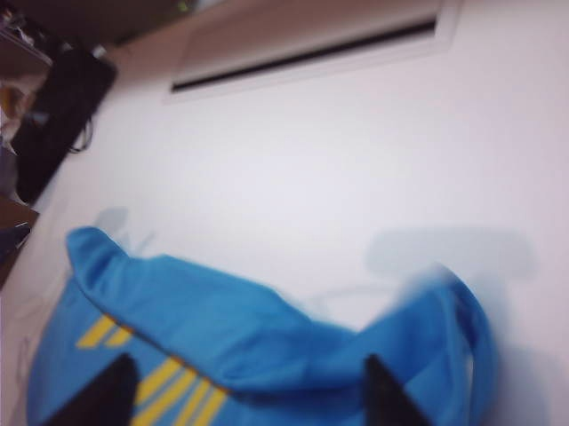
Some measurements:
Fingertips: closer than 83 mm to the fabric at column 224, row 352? no
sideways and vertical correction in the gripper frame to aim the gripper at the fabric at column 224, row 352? left: 35 mm, down: 130 mm
